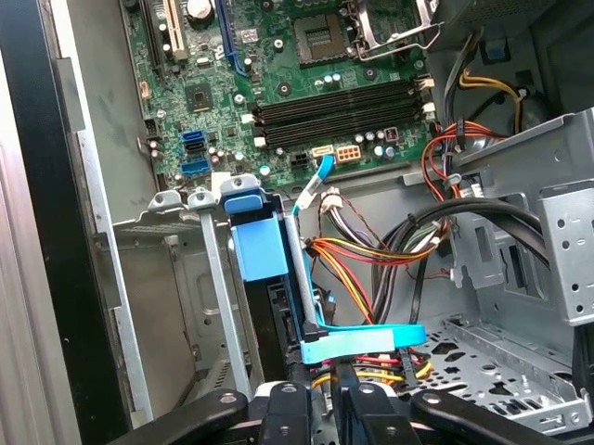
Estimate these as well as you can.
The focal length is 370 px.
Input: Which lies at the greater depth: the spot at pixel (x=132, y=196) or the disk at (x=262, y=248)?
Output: The more distant is the spot at pixel (x=132, y=196).
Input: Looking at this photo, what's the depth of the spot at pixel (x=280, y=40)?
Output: It's about 31.1 cm away.
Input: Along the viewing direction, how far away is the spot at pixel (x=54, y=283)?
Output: Looks like 14.5 cm.
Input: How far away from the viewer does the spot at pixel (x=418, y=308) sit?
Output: That's 31.4 cm.
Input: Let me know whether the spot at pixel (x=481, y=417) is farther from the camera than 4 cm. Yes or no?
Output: yes
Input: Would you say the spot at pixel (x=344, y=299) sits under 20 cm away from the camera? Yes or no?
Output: no
